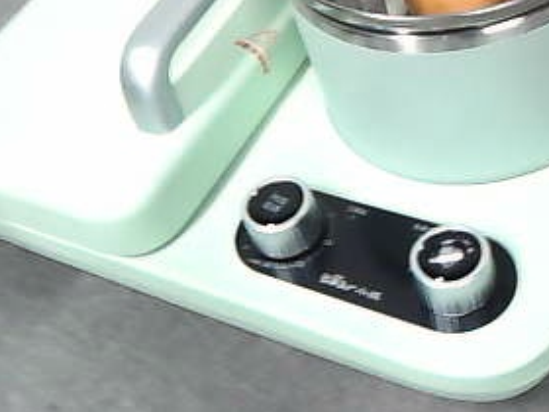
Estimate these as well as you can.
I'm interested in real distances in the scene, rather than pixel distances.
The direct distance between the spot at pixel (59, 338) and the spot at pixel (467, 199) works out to 23 centimetres.
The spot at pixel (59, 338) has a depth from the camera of 47 centimetres.
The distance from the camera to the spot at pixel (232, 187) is 43 centimetres.
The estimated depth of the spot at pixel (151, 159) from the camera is 41 centimetres.
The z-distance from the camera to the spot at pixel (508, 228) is 37 centimetres.
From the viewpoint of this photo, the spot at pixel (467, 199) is 39 centimetres away.
